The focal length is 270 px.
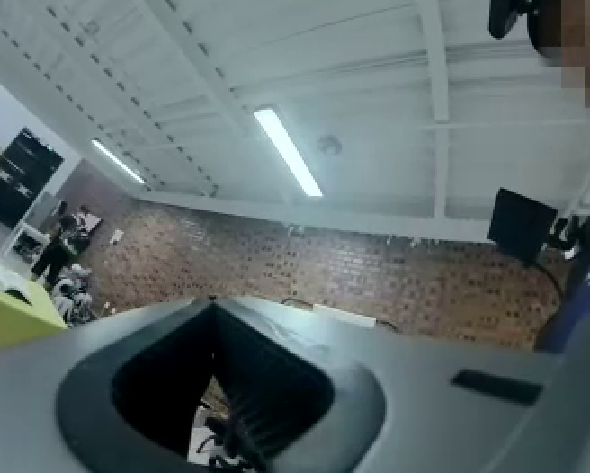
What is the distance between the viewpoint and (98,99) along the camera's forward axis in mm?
2816

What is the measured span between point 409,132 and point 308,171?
0.91 meters

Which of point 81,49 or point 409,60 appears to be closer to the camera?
point 409,60

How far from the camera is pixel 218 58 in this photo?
6.193 feet

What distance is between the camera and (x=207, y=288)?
347.6 cm

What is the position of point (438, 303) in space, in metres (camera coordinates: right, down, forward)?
(1.311, 0.638, 2.593)

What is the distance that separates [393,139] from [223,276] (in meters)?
2.48

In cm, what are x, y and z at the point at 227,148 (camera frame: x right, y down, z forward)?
(-79.1, -105.9, 313.4)

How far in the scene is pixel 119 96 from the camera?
98.73 inches

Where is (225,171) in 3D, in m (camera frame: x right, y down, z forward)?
(-0.951, -0.896, 3.698)

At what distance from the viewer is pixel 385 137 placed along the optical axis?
233.8 centimetres

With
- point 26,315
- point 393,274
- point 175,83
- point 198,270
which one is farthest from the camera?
point 198,270

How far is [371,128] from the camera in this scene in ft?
7.49

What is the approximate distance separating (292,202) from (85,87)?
3.33 meters

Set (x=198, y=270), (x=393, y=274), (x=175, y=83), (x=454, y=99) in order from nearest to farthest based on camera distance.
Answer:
(x=454, y=99) → (x=175, y=83) → (x=393, y=274) → (x=198, y=270)

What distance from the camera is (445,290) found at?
8.570 feet

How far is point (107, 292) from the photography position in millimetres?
4048

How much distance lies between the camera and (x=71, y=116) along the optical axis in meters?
3.21

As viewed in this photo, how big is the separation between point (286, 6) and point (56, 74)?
364.0 centimetres

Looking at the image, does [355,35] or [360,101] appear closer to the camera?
[355,35]

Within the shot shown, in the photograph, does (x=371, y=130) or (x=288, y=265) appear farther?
(x=288, y=265)

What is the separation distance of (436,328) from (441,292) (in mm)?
324

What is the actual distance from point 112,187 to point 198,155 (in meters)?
3.76
